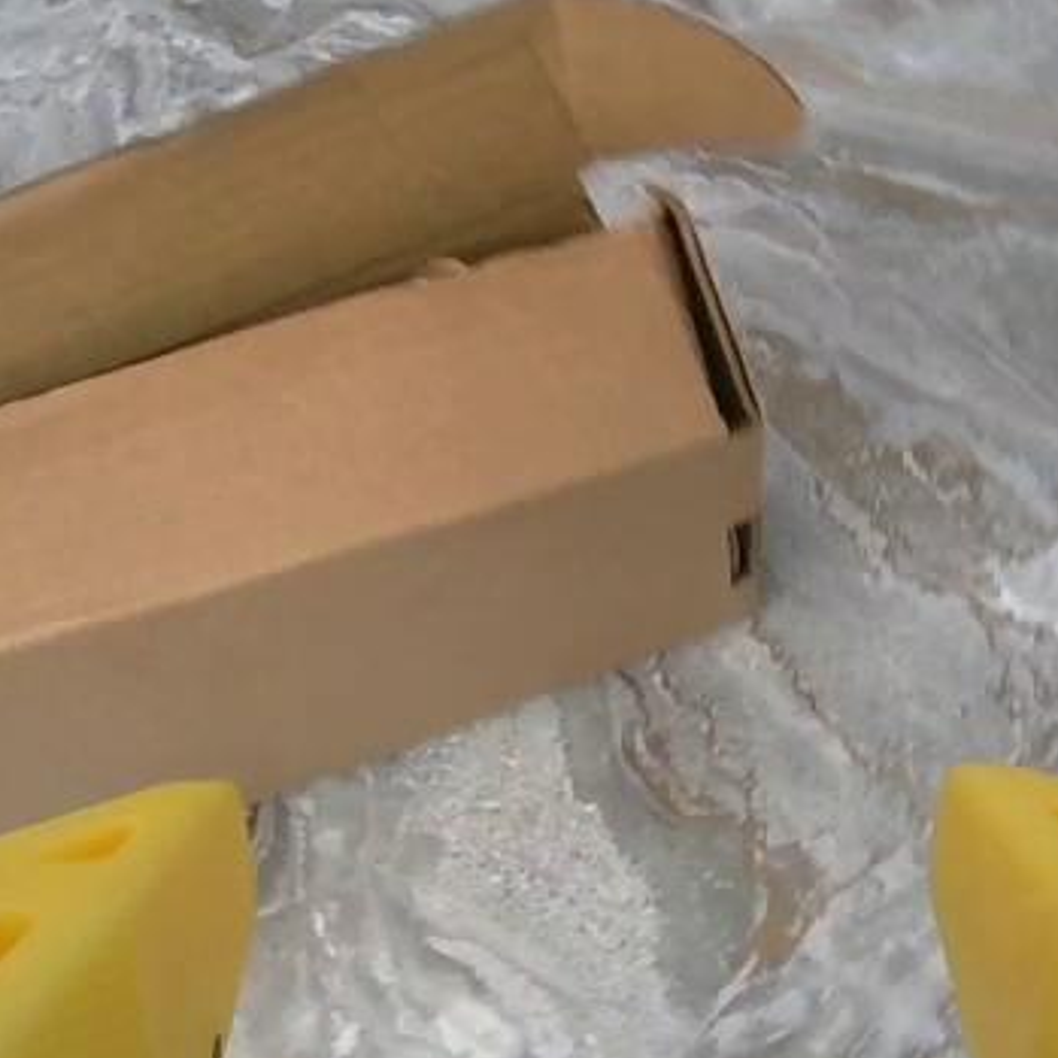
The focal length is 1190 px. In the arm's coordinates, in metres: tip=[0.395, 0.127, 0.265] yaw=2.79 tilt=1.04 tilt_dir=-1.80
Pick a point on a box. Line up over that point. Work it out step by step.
Box: pixel (274, 447)
Going straight down, the gripper lands at: (794, 1049)
Error right in the picture ≈ -0.071 m
Error up in the picture ≈ 0.087 m
Picture right, in the arm's axes = (cos(yaw), sin(yaw)) = (cos(2.79), sin(2.79)) = (-0.939, 0.344)
Picture up, in the arm's axes = (-sin(yaw), cos(yaw)) = (-0.344, -0.939)
Move = error right · picture right + error up · picture up = -0.071 · (-0.939, 0.344) + 0.087 · (-0.344, -0.939) = (0.037, -0.106) m
Target = tip + move = (0.395, 0.127) + (0.037, -0.106) = (0.432, 0.021) m
Distance to move = √(0.037² + (-0.106)²) = 0.112 m
Already lined up (within 0.02 m)? 0.112 ≥ 0.02, so no
